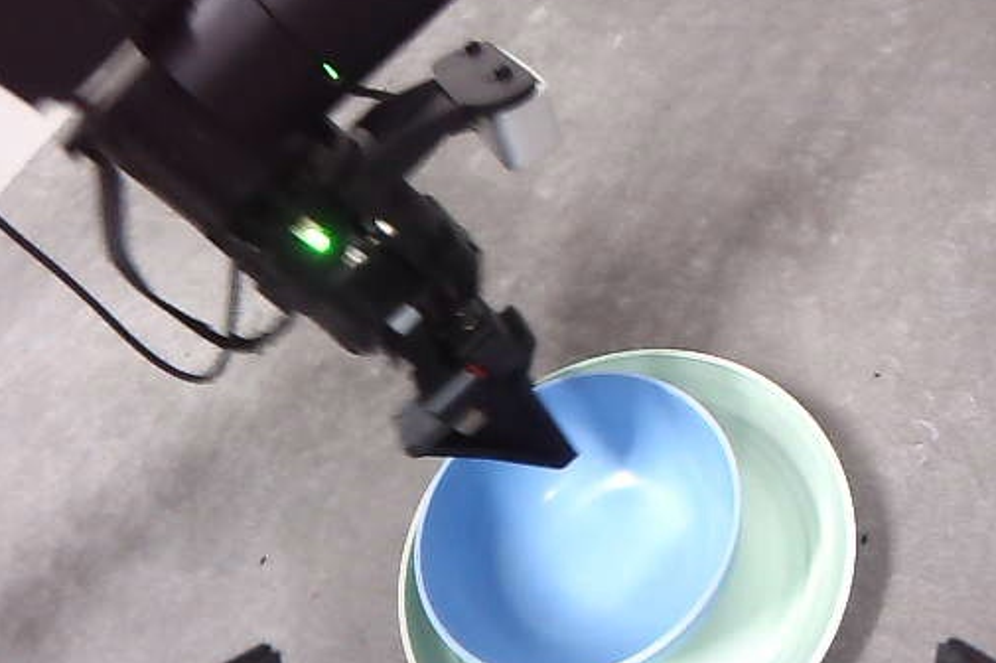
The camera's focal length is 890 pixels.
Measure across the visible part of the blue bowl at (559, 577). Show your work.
True span ≈ 13.9 cm
Edges: (449, 642), (716, 424)
Span in pixels = √((716 − 449)² + (642 − 424)²) = 345 px
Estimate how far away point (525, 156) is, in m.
0.30
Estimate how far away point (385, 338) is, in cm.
30.3
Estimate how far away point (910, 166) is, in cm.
46.3
